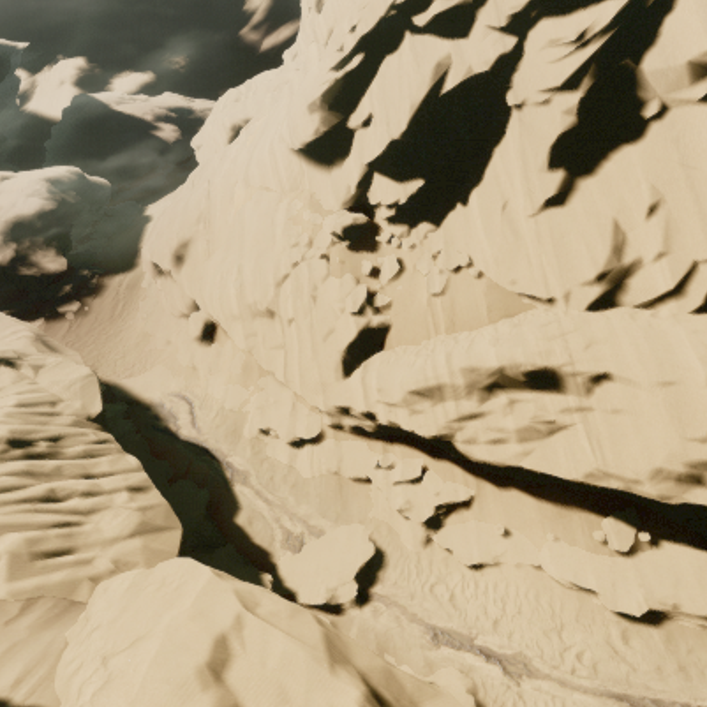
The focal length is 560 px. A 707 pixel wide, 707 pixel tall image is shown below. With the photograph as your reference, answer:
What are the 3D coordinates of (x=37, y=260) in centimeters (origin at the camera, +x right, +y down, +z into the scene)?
(-1827, -549, 3125)

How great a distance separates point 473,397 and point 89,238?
109 feet

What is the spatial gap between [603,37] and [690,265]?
584cm

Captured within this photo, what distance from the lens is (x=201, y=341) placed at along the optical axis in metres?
24.7

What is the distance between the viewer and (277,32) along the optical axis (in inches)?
2904

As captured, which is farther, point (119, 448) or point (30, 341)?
point (30, 341)

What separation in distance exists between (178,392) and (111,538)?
1030cm

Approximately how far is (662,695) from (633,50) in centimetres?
1400

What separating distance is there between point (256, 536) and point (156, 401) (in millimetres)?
8502

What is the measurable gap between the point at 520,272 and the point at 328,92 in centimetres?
964

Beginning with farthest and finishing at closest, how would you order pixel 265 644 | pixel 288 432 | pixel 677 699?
pixel 288 432, pixel 677 699, pixel 265 644

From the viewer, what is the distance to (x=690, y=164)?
13.3 m

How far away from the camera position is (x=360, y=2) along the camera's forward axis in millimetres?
17990

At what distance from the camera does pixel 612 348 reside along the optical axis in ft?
45.7

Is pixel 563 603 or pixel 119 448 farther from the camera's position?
pixel 119 448

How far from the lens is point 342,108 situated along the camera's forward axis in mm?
19437

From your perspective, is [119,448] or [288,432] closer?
[119,448]

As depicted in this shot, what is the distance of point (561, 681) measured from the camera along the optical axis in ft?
43.0

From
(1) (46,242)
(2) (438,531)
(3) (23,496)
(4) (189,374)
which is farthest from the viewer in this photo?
(1) (46,242)

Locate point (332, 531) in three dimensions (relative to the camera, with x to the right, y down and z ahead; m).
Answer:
(-0.68, 5.04, 17.34)

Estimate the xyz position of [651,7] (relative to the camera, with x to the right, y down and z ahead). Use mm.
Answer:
(6913, -8065, 12470)

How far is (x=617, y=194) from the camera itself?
47.3 feet

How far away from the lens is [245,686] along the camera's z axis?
9366 mm
